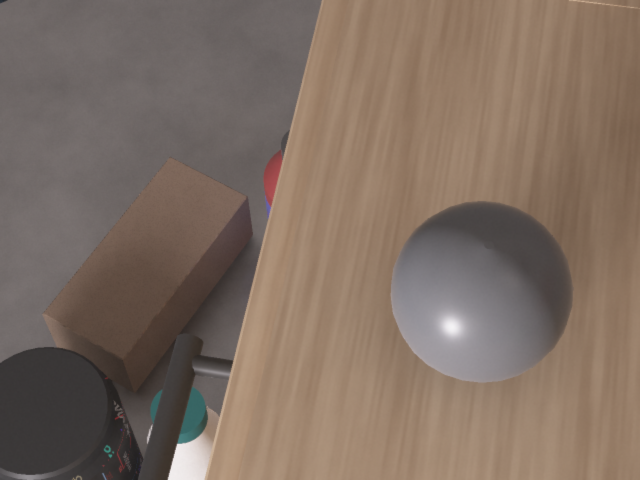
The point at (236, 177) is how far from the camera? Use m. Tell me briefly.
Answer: Roughly 0.940 m from the viewpoint.
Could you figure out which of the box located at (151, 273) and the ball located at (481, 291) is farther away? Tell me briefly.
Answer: My answer is the box.
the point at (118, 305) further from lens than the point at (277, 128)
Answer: No
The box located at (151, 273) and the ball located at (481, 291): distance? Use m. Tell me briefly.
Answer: My estimate is 0.492 m.
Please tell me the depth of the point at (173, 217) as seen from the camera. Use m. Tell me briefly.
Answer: I'd say 0.863 m.
